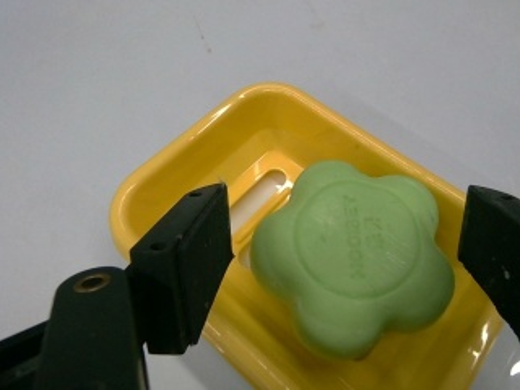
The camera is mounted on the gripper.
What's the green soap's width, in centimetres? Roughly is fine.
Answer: 6
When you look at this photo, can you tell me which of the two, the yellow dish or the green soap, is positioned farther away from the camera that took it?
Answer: yellow dish
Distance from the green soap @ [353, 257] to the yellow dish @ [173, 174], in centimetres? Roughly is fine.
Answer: 8
